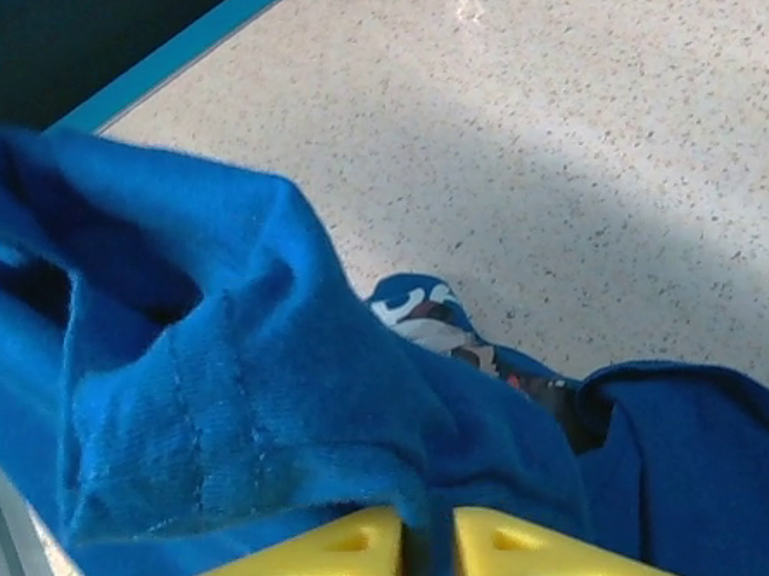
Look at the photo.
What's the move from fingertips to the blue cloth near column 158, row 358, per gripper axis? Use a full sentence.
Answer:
Relative to the jaws and in their own frame, the blue cloth near column 158, row 358 is 3.5 centimeters left, 2.6 centimeters up and 0.5 centimeters forward.
